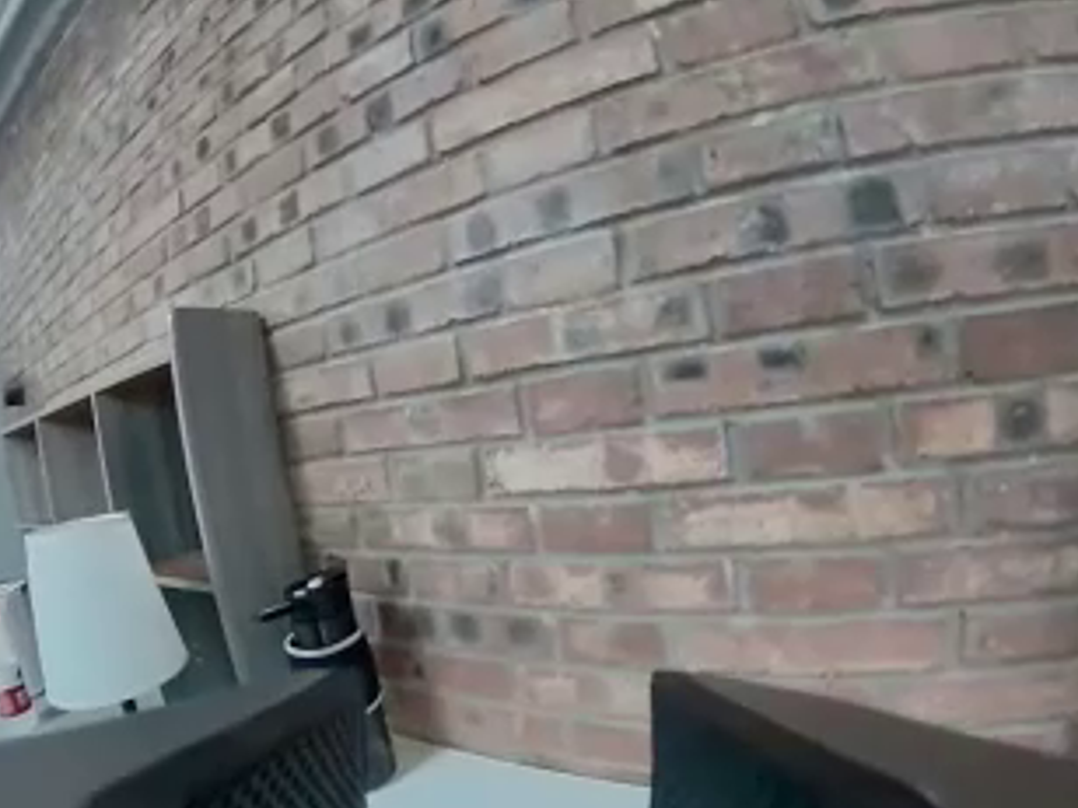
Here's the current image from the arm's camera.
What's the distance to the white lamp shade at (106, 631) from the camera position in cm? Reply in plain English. Estimated at 42.9 cm.
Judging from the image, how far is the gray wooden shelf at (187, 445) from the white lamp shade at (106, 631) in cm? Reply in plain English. My estimate is 21.8 cm.
